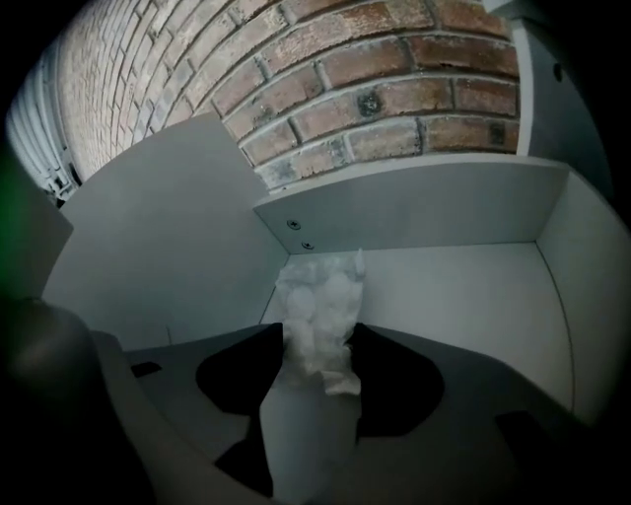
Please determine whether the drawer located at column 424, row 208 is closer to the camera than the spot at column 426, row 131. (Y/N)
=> Y.
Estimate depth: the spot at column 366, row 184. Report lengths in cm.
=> 9.4 cm.
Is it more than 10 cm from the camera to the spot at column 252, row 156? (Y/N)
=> Y.
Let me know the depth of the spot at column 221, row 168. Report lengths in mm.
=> Looks like 116 mm.
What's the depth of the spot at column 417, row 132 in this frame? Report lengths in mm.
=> Estimated at 157 mm.
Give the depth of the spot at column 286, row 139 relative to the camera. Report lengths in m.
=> Its depth is about 0.219 m.
